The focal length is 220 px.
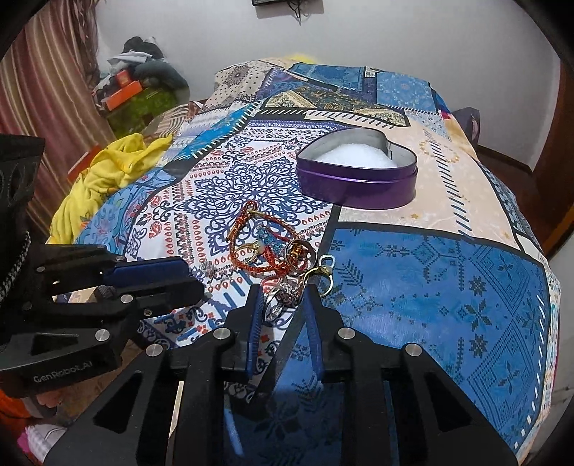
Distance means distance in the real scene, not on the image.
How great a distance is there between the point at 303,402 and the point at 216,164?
243mm

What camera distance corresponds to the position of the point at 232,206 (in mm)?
195

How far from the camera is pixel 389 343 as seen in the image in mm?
93

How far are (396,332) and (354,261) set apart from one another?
0.053 meters

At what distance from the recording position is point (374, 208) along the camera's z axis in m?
0.159

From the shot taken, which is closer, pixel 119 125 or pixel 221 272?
pixel 221 272

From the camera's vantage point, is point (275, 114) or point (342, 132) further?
point (275, 114)

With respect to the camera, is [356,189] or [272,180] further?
[272,180]

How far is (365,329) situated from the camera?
0.337 ft

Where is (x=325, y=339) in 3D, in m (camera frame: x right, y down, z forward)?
(0.017, 0.038, 0.075)

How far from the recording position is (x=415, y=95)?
1.580 ft

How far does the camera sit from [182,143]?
524mm

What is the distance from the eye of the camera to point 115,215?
0.202 meters

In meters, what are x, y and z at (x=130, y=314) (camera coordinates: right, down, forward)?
(-0.071, 0.037, 0.083)

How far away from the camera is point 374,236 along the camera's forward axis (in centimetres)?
14.2

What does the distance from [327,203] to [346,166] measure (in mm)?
39

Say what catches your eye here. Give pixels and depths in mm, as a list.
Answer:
- yellow cloth [104, 172]: 472 mm

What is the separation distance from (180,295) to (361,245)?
0.117 meters
